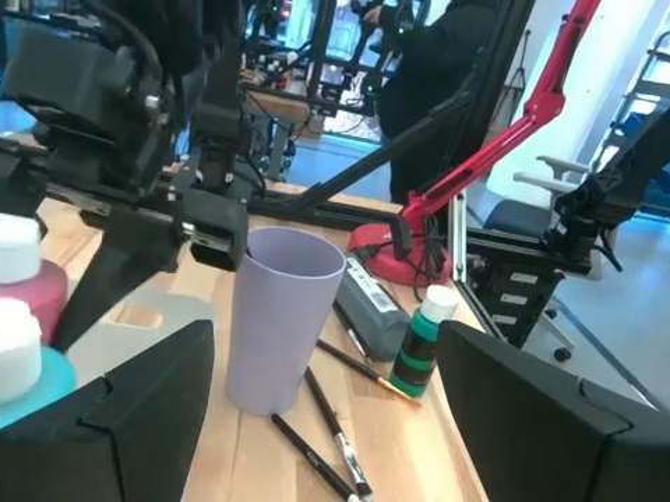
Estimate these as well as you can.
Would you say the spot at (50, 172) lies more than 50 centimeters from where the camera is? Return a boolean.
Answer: False
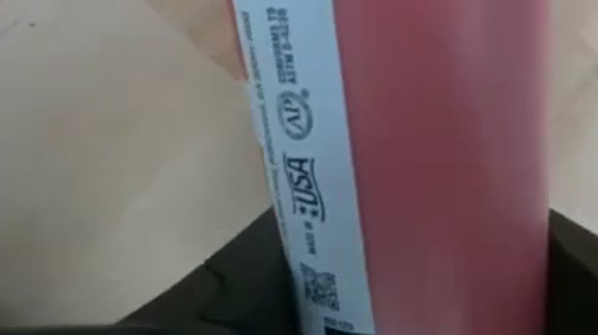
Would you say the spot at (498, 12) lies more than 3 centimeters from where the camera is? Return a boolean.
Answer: True
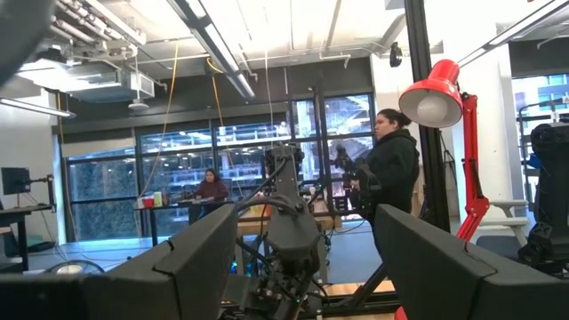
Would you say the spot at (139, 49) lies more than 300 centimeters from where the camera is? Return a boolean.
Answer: True
